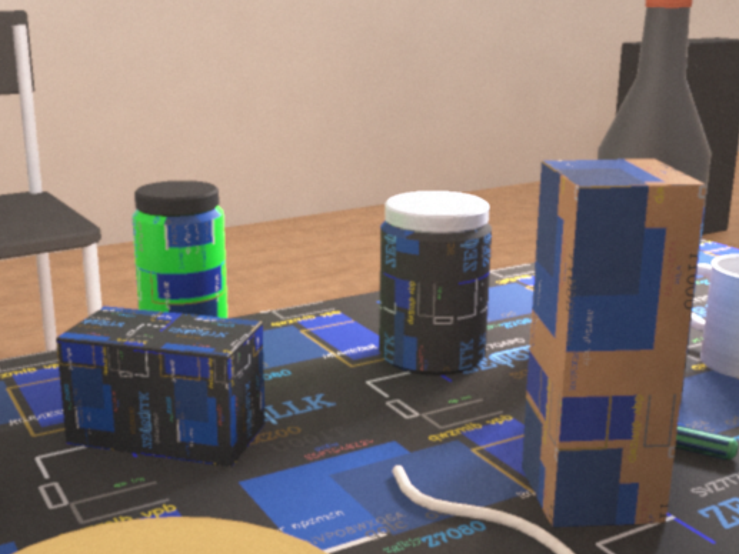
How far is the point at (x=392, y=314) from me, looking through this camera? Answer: 0.772 m
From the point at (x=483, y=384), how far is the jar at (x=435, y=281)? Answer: 0.090 m
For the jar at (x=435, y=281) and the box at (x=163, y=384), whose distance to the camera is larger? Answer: the jar
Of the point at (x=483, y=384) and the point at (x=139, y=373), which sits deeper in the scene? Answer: the point at (x=483, y=384)
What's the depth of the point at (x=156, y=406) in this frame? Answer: 0.629 m
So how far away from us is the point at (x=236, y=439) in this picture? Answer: 0.633 m
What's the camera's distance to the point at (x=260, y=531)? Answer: 0.527 m
